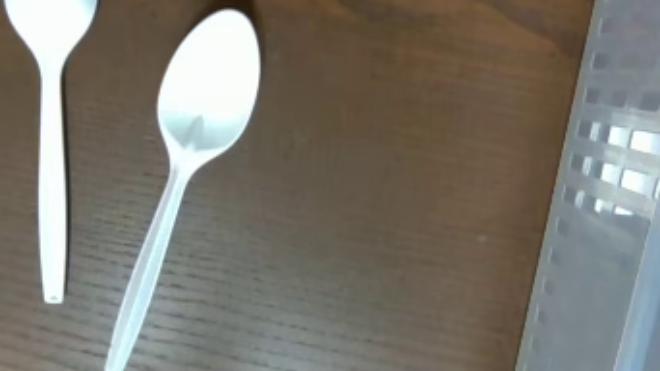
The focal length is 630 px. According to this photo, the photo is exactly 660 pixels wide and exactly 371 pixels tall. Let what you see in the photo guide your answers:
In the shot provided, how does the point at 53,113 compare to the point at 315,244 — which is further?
the point at 315,244

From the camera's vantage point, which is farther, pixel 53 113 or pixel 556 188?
pixel 556 188

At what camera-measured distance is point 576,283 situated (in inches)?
10.23

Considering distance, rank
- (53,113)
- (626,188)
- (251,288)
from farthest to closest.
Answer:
(251,288) → (53,113) → (626,188)

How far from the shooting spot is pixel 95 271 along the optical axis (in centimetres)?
26.5

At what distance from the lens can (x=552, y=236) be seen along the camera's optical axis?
28.4 cm

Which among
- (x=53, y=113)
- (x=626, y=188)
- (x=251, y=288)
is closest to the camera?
(x=626, y=188)

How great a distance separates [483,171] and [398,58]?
61 mm

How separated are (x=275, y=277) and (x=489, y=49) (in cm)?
13.3

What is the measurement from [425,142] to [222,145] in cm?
8.7

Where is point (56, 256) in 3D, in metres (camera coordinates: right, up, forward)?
(-0.118, -0.031, 0.259)

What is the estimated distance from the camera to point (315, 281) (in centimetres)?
28.0

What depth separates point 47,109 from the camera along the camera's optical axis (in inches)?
9.72

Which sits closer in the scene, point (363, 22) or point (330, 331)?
point (363, 22)

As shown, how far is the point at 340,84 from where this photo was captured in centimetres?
26.5

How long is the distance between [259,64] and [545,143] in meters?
0.128

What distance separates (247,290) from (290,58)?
0.102 m

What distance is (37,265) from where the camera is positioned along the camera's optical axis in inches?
10.27

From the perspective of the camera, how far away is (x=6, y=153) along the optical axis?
9.84 inches

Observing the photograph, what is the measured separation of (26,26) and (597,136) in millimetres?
227

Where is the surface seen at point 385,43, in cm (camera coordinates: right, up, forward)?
(2.2, 5.8, 26.5)

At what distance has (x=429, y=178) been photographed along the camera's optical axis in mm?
278

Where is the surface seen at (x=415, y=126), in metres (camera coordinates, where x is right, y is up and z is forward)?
(0.035, 0.025, 0.273)
